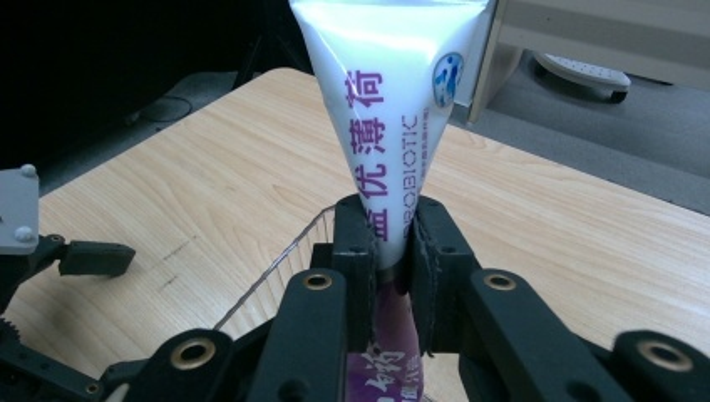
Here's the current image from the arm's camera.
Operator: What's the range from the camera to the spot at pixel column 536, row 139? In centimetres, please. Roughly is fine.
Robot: ~133 cm
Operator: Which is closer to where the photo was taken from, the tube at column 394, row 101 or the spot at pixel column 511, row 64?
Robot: The tube at column 394, row 101
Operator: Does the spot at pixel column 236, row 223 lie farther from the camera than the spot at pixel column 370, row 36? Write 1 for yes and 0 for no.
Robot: 1
